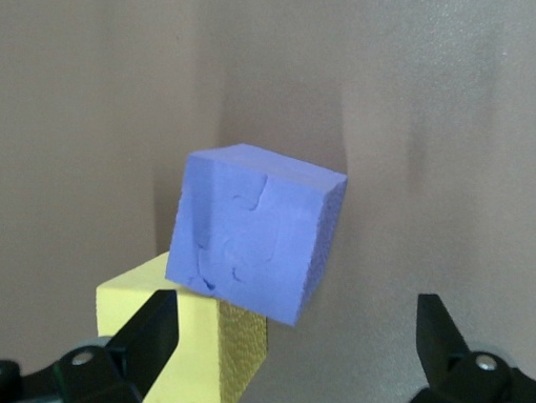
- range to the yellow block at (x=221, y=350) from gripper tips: 5 cm.
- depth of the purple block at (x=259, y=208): 17 cm.
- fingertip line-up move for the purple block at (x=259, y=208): Left 2 cm / up 4 cm.
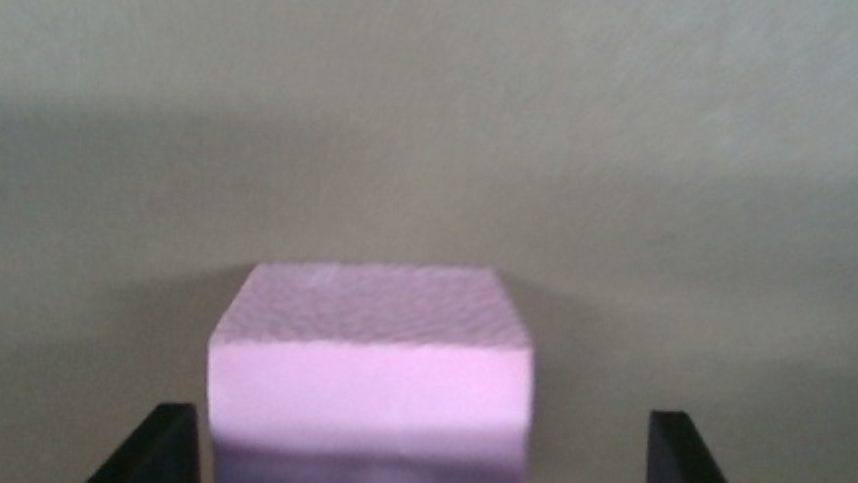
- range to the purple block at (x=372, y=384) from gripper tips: 4 cm.
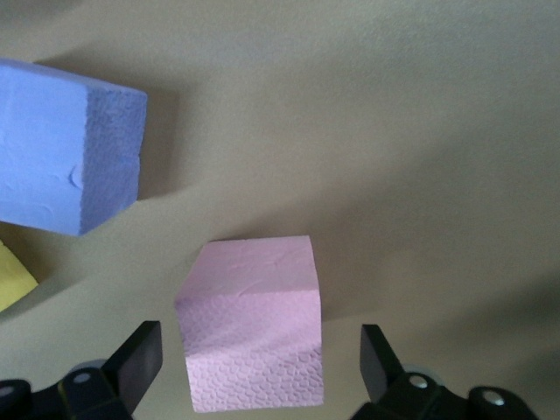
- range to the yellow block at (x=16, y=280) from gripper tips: 15 cm.
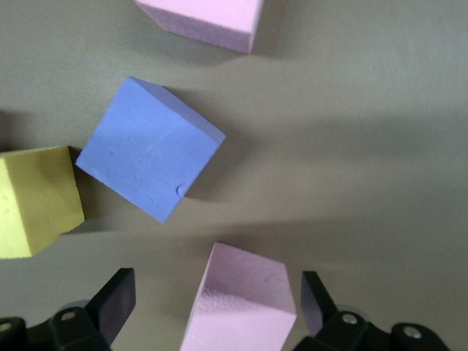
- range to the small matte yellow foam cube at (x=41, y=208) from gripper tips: 13 cm.
